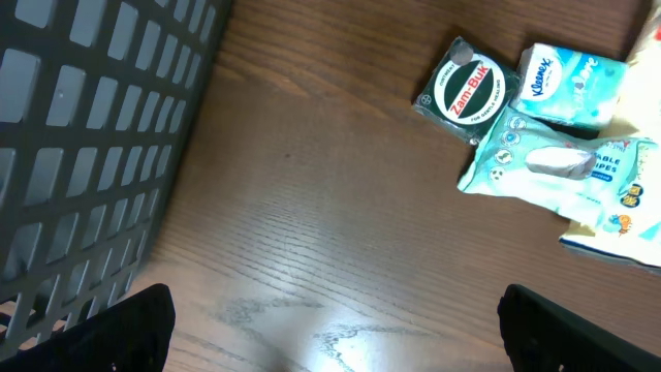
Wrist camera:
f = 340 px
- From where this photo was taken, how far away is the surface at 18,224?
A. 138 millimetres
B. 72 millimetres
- A.
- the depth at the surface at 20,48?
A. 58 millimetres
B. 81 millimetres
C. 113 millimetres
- C.
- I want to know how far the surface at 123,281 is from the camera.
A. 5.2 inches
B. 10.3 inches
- B.
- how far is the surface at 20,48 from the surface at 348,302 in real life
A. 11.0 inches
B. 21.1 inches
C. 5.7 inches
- A.
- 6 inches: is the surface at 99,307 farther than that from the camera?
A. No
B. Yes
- B.
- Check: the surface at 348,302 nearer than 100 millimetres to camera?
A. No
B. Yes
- A.
